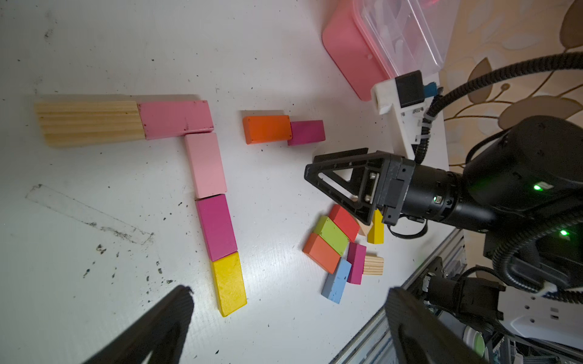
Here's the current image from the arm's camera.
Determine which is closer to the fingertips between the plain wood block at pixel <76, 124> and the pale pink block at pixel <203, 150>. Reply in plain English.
It's the pale pink block.

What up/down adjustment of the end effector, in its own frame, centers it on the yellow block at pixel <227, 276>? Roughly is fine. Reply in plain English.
Move 0.10m down.

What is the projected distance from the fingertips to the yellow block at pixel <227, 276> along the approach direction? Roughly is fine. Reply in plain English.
0.09m ahead.

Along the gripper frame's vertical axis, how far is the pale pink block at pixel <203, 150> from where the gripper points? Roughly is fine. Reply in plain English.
It's 0.02m up in the gripper's frame.

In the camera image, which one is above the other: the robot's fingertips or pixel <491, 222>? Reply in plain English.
Pixel <491, 222> appears above the robot's fingertips in the camera image.

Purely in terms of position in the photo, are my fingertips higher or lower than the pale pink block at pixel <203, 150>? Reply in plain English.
The fingertips are lower in the photo.

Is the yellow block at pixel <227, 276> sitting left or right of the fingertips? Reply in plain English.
I'd say left.

